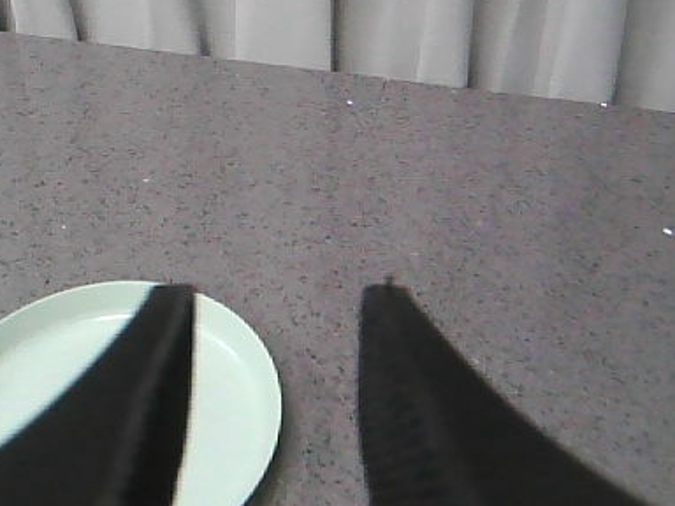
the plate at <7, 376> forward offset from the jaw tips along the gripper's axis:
0.294 metres.
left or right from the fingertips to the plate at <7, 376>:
Left.
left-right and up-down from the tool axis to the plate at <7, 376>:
Left: 0.145 metres, down: 0.226 metres.
